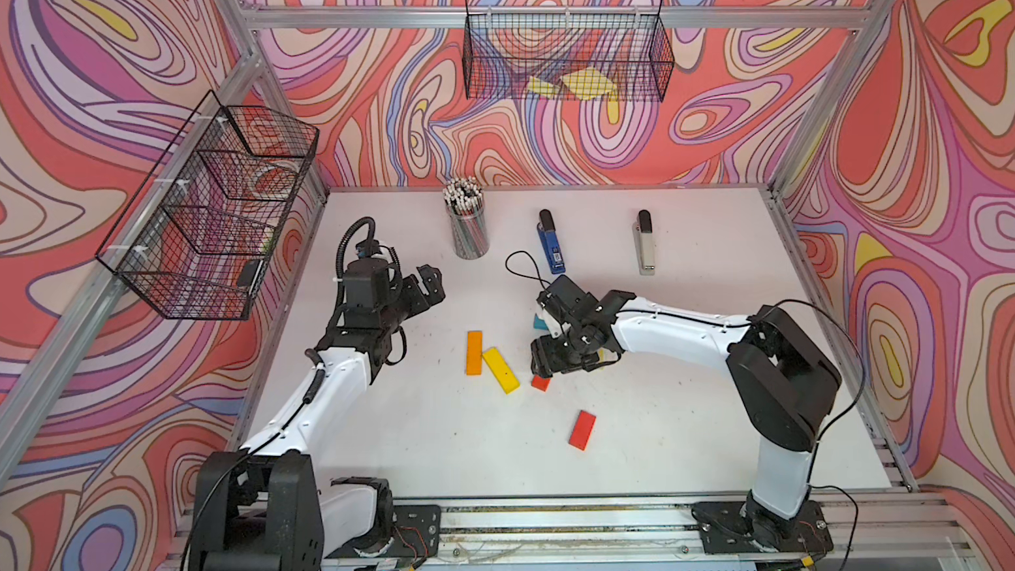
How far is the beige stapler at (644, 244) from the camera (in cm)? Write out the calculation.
Real size ≈ 15.0 cm
Edge pixels: (640, 212), (647, 276)
Size in the image = √((647 − 640)² + (276 − 212)²) = 64 px
Focal length ≈ 480 px
Depth = focal length × real size / size in the image = 480 × 15.0 / 64 = 112.5 cm
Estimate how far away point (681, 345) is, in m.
0.57
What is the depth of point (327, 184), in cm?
125.0
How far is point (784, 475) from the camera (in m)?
0.58
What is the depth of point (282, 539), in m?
0.40
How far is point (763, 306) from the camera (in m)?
0.54
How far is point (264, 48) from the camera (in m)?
0.97
